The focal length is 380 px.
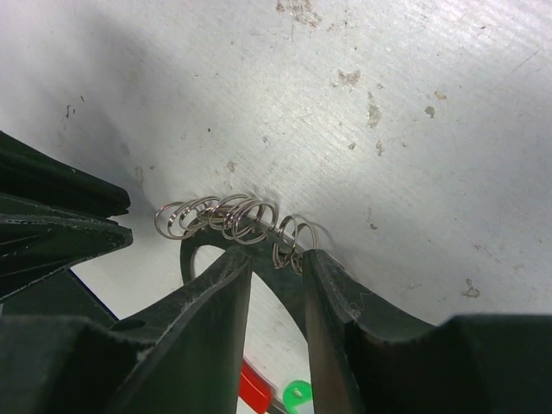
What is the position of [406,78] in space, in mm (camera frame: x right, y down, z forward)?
(47, -46, 133)

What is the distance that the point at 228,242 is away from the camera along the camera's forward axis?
0.19 meters

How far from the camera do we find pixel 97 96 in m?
0.21

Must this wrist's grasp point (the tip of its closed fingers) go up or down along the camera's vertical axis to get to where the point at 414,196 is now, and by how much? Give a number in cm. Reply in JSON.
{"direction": "up", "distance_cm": 2.2}

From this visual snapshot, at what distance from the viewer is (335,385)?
0.06 m

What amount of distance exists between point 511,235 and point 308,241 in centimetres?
8.0

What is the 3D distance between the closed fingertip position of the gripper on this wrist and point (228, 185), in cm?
5.0

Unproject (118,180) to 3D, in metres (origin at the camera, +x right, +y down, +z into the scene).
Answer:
(-0.091, -0.015, 0.219)

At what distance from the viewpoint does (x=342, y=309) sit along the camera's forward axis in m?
0.08

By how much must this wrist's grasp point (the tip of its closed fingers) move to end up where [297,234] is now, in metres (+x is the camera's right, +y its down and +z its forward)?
(0.010, -0.005, 0.023)

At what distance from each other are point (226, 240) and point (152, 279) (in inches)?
2.72

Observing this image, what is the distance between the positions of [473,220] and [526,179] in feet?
0.07

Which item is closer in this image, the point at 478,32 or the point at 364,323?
the point at 364,323

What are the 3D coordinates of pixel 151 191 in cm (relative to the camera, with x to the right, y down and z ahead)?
(-6.9, -0.8, 20.9)

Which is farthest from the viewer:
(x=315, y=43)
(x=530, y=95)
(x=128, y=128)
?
(x=128, y=128)

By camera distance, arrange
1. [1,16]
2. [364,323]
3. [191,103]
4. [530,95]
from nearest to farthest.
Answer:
1. [364,323]
2. [530,95]
3. [191,103]
4. [1,16]

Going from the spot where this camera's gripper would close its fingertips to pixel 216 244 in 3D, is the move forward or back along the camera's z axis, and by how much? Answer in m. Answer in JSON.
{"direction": "forward", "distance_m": 0.047}

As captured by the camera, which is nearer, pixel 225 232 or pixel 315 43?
pixel 315 43

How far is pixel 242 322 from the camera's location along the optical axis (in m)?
0.13

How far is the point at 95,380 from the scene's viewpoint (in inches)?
1.43

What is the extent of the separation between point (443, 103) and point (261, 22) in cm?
7.9

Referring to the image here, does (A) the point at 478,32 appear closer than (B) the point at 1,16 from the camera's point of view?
Yes

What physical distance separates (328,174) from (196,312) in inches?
3.72

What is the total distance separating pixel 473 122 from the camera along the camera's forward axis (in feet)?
0.42

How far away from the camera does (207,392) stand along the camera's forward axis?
0.235 ft

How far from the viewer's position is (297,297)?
0.18m
